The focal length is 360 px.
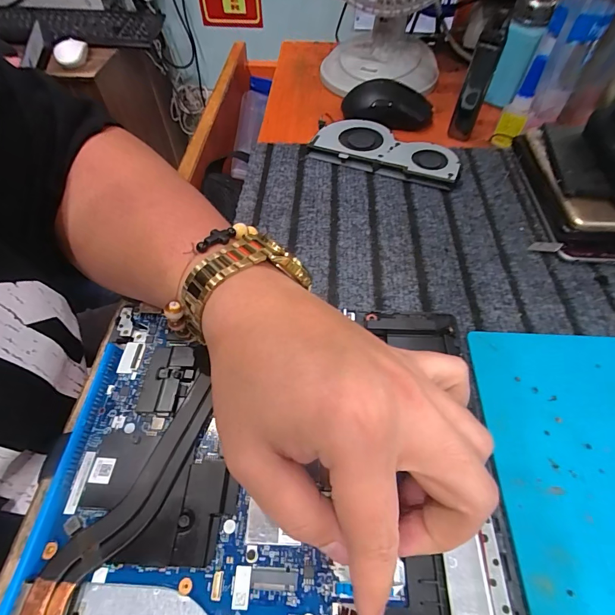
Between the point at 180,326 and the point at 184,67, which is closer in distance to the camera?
the point at 180,326

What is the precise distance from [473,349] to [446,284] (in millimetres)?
58

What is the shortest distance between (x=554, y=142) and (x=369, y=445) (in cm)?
35.9

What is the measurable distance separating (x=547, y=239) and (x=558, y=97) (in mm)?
184

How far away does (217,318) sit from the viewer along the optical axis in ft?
0.553

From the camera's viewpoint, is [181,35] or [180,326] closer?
[180,326]

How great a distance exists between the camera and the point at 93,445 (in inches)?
8.16

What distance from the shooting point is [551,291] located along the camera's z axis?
0.281 meters

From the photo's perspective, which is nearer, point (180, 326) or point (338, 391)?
point (338, 391)

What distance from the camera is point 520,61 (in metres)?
0.412

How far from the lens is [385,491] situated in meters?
0.132

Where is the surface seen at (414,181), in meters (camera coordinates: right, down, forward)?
(0.105, -0.124, 0.355)

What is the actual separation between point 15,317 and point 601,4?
0.535m

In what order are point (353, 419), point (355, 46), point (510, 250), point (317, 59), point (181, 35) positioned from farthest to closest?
point (181, 35)
point (317, 59)
point (355, 46)
point (510, 250)
point (353, 419)

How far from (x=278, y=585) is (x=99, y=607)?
0.085 m

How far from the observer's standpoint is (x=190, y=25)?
1.071 meters

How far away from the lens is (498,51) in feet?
1.141

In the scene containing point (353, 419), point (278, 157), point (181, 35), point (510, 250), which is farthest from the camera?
point (181, 35)

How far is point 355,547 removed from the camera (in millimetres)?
135

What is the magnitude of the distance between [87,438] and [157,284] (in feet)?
0.320

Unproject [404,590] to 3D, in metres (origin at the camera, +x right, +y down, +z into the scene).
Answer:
(0.046, 0.135, 0.172)

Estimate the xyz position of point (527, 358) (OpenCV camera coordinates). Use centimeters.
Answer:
(14.7, 3.4, 24.2)

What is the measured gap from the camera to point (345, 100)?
431mm
